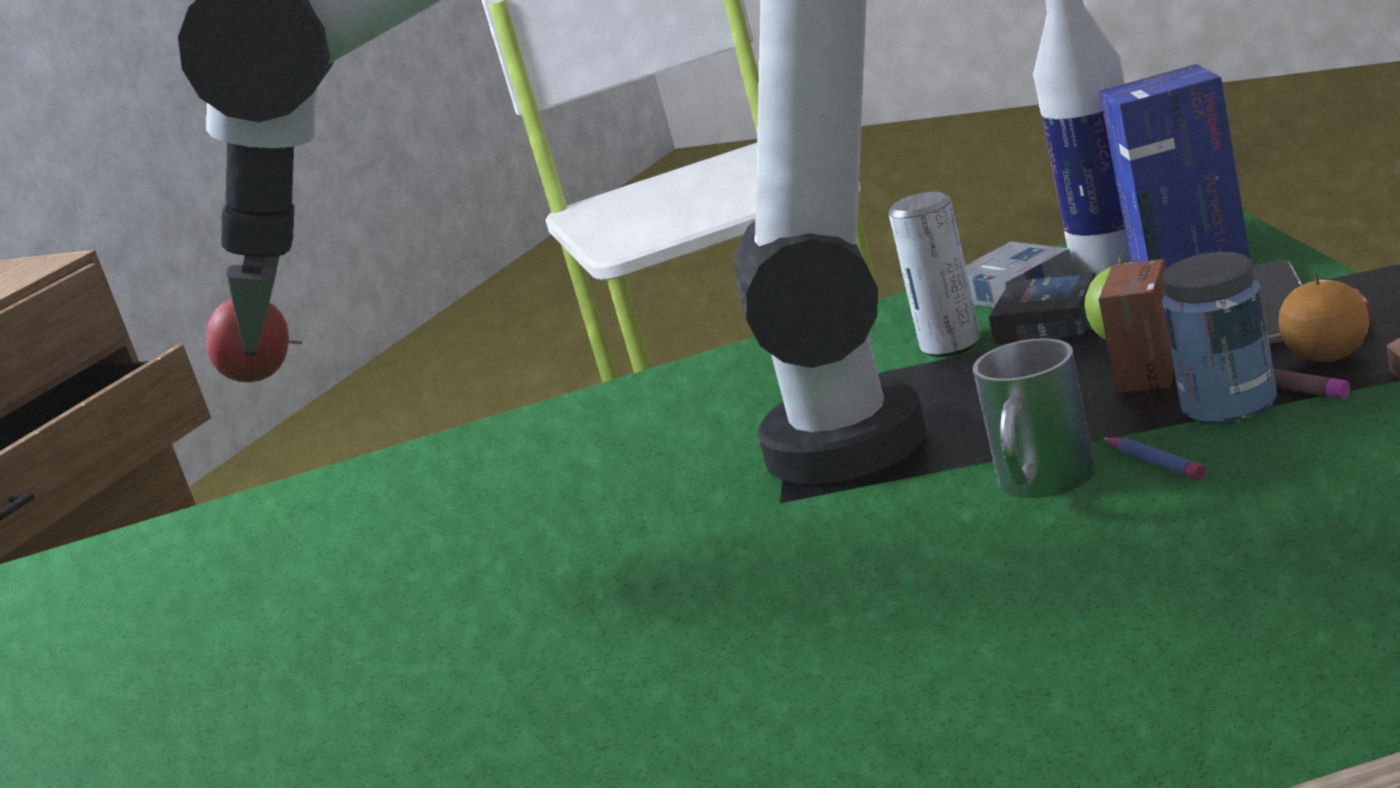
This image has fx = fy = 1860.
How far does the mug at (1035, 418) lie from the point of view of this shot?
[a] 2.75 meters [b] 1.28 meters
b
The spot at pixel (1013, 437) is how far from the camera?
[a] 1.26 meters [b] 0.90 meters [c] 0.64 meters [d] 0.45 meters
a
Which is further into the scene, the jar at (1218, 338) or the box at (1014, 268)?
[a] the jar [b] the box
b
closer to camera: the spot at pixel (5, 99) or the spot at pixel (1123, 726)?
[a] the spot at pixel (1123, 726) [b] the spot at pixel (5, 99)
a
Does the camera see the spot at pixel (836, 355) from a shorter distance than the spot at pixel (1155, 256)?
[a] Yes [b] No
a
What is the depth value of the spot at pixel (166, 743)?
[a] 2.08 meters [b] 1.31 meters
b
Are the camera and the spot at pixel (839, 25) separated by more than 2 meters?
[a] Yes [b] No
b
